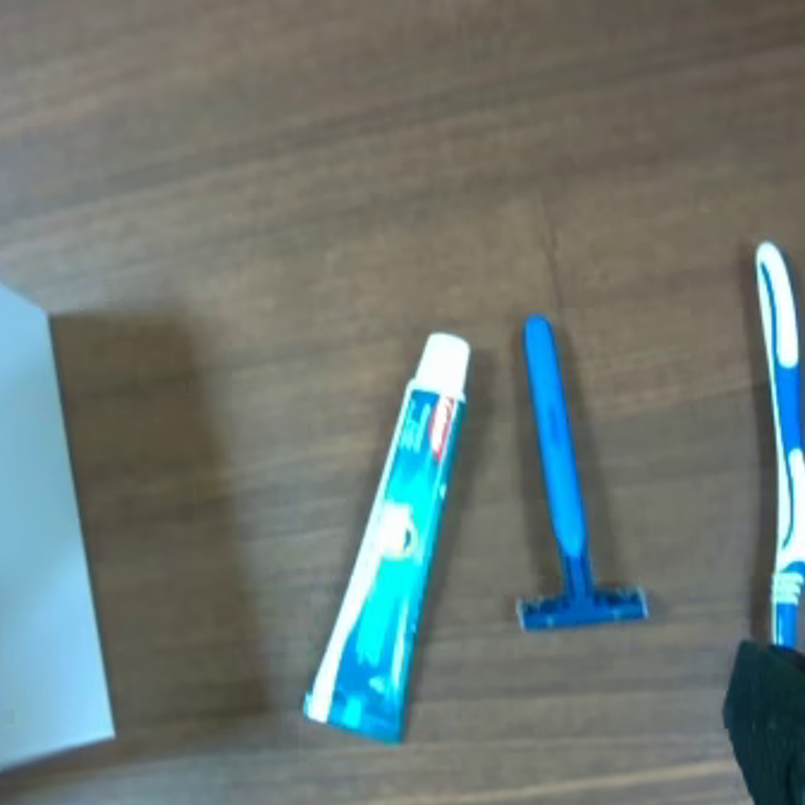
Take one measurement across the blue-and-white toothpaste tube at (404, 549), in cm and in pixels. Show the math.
Real size ≈ 14.4 cm
Endpoints: (350, 728), (468, 342)
Size in pixels = √((468 - 350)² + (728 - 342)²) = 404 px
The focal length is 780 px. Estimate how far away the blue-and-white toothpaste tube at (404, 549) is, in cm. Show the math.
Distance from the camera = focal length · real size / size in pixels = 780 · 14.4 / 404 = 27.8 cm
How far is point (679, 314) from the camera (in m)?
0.296
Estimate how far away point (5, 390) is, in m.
0.299
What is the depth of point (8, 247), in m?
0.369
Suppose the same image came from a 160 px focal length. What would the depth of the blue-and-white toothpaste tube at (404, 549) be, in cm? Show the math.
Distance from the camera = focal length · real size / size in pixels = 160 · 14.4 / 404 = 5.7 cm
